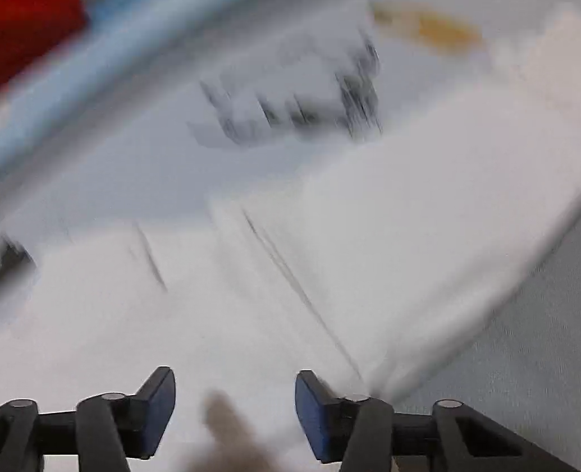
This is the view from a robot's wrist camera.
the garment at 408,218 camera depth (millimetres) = 251
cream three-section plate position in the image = Cream three-section plate not visible.
